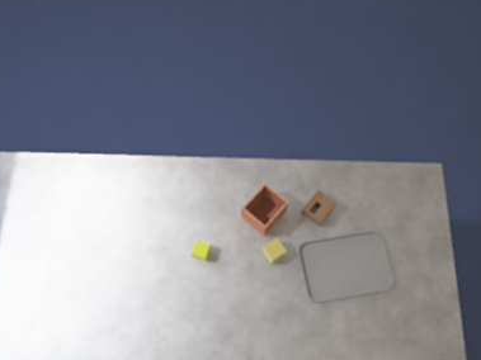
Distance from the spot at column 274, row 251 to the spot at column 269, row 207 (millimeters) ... 124
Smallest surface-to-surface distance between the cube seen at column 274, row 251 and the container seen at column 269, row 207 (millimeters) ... 27
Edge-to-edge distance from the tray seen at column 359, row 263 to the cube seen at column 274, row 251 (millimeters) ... 28
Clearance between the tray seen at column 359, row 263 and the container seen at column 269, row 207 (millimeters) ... 78
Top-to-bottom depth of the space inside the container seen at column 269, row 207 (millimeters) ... 65
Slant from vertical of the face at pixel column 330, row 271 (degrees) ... 90
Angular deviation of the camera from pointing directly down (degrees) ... 22
